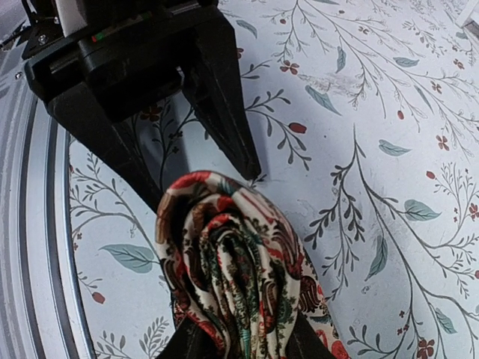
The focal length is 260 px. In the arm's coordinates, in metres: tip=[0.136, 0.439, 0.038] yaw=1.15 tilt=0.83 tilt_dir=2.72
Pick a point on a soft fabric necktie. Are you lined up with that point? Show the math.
Soft fabric necktie: at (240, 274)
Where the gripper would land, going straight down: (244, 308)
Gap right in the image ≈ 0.000 m
Gap up in the image ≈ 0.013 m
Image right, in the arm's axes = (cos(yaw), sin(yaw)) = (cos(1.15), sin(1.15)) = (0.408, 0.913)
Image up, in the arm's axes = (-sin(yaw), cos(yaw)) = (-0.913, 0.408)
Move = gap right · image right + gap up · image up = 0.000 · (0.408, 0.913) + 0.013 · (-0.913, 0.408) = (-0.012, 0.005) m
New position = tip + move = (0.136, 0.439) + (-0.012, 0.005) = (0.124, 0.444) m
Distance to move = √((-0.012)² + 0.005²) = 0.013 m
Lined up (within 0.02 m)? 0.013 < 0.02, so yes
